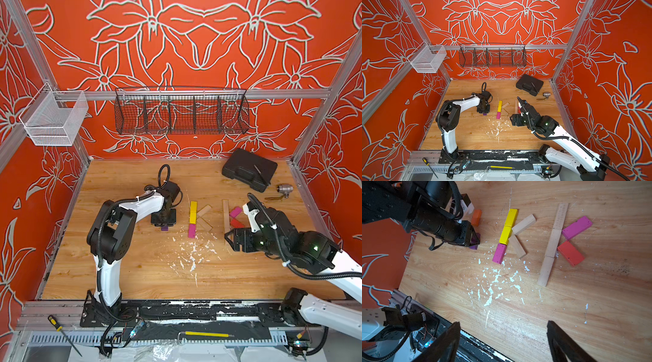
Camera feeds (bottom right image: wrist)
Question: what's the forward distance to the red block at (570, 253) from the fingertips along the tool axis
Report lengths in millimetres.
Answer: That'd be 186 millimetres.

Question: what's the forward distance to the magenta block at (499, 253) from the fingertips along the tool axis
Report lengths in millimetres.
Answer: That'd be 260 millimetres.

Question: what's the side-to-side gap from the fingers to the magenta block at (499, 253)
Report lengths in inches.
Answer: Estimate: 0.7 inches left.

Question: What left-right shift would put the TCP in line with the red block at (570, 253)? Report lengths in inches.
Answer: My estimate is 6.5 inches right.

